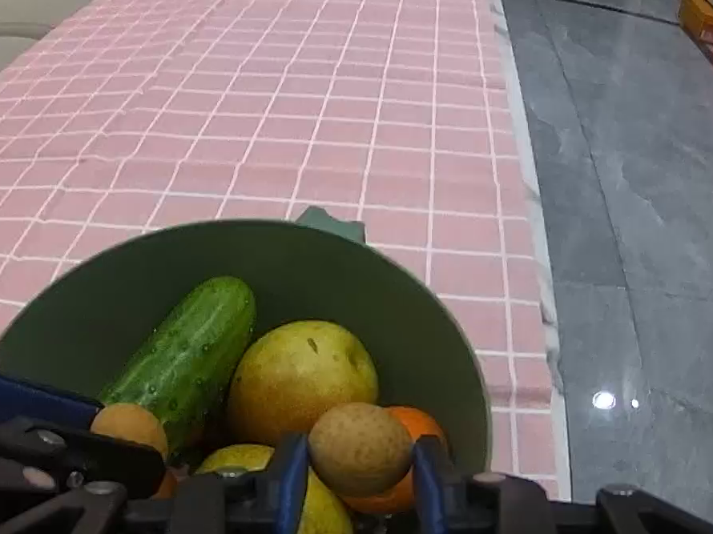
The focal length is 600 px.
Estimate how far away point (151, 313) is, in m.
0.26
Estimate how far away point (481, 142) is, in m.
0.45
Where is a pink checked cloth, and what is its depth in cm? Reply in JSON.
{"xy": [279, 80], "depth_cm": 52.0}
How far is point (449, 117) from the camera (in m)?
0.48
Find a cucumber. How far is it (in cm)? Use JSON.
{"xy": [181, 369], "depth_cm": 21.6}
